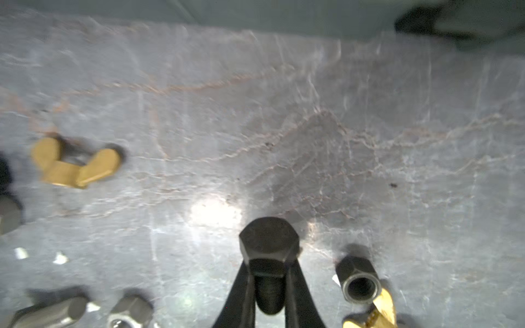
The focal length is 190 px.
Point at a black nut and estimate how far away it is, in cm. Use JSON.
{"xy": [358, 278], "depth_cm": 10.8}
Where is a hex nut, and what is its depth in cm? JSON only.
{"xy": [132, 312], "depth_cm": 12.2}
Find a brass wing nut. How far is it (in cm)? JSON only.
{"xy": [61, 173], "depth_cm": 9.5}
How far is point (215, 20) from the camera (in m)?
0.087
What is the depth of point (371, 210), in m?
0.104
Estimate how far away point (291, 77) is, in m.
0.092
